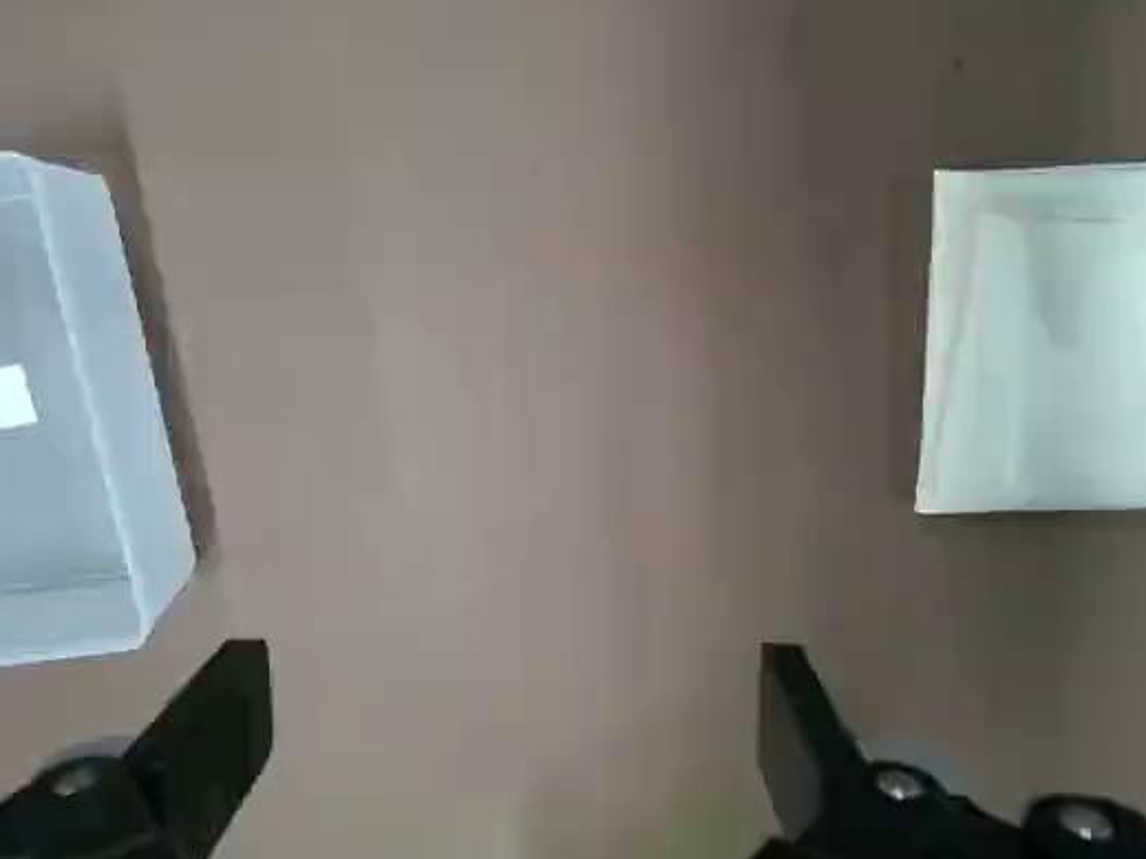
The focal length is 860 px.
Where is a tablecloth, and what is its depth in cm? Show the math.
Position in the image: (1098, 332)
Edge pixels: (1090, 164), (1090, 508)
Size in the image = 508 - 164 = 344 px
Physical size: about 25.2 cm
Distance = focal length * physical size / size in the image = 860 * 25.2 / 344 = 63.0 cm
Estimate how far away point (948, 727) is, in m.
0.68
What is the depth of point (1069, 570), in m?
0.65
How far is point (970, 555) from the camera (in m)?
0.65
